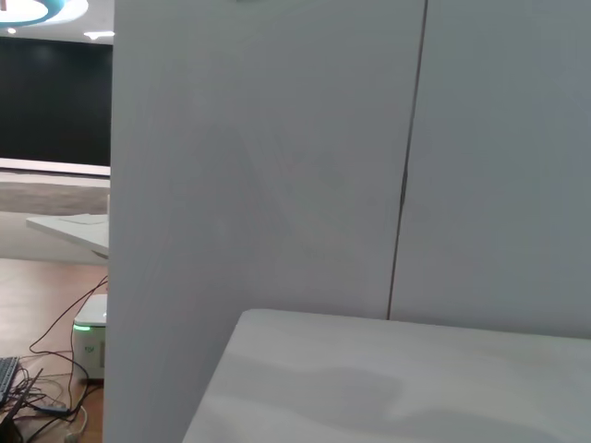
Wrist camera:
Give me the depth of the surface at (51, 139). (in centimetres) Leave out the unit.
381
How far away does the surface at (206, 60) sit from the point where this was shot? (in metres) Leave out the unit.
0.64
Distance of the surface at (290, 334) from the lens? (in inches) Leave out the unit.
24
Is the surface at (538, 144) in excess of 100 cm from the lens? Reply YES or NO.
NO
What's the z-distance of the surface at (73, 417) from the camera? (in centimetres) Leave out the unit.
124
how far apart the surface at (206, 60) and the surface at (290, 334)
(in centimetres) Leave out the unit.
32
